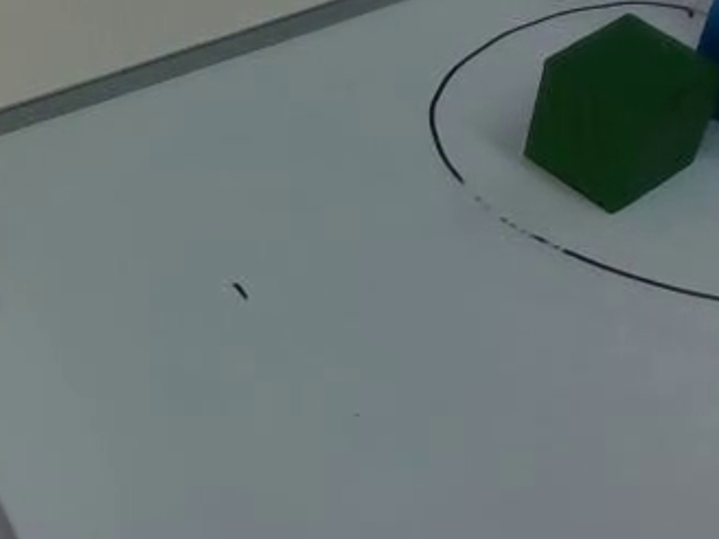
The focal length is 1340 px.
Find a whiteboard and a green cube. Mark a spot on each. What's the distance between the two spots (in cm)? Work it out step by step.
Whiteboard: pixel (343, 443), depth ≈ 47.7 cm
Green cube: pixel (625, 106), depth ≈ 52.0 cm
Gap in the image plane ≈ 17.0 cm
Depth gap = 52.0 - 47.7 = 4.3 cm
Straight-line distance = √(gap in the image plane² + depth gap²) = √(17.0² + 4.3²) = 17.5 cm
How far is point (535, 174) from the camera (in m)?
0.567
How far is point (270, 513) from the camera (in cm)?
45.8
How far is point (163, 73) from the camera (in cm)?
61.9
